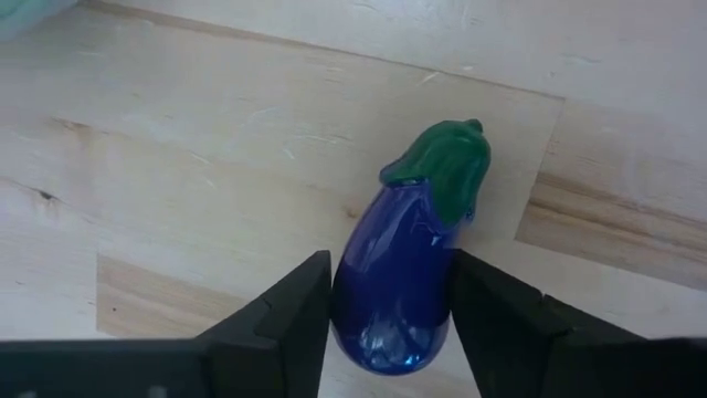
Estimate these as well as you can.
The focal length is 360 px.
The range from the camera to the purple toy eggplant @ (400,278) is 90 millimetres.
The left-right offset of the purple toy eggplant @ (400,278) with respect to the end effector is 1 millimetre right.
